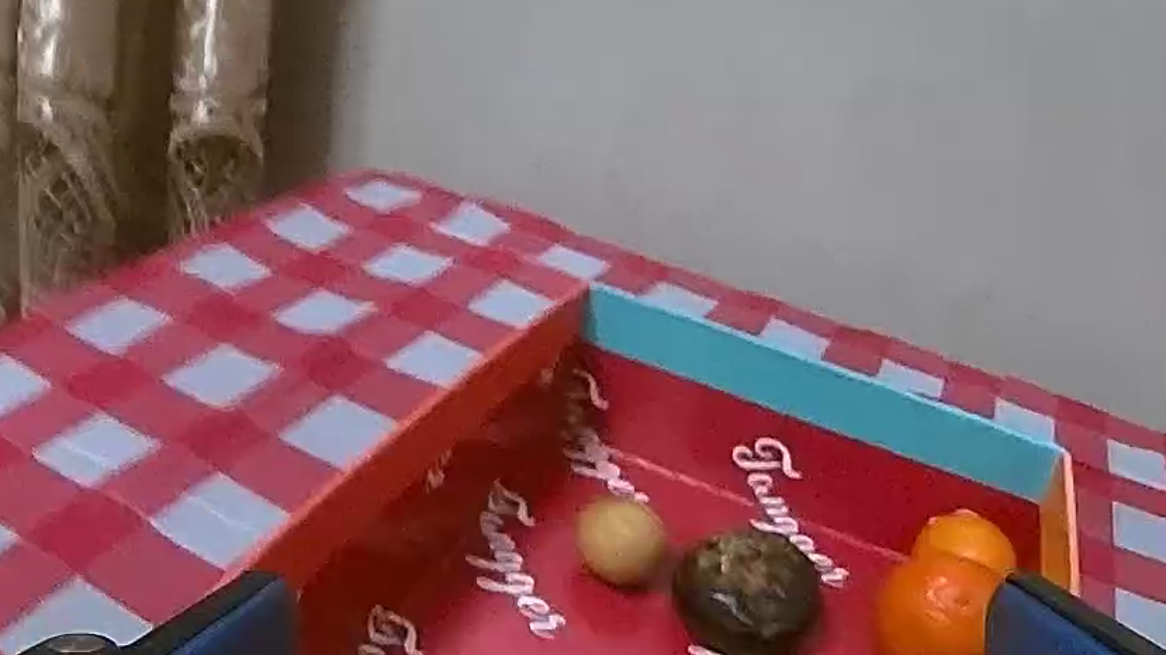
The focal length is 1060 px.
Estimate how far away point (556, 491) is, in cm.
33.3
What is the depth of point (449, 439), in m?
0.27
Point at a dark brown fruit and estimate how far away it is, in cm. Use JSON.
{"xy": [743, 589], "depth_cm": 27.4}
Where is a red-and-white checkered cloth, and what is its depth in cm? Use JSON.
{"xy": [71, 475], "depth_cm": 28.6}
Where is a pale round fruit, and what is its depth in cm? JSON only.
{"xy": [618, 533], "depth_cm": 28.9}
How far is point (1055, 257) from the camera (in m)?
0.50
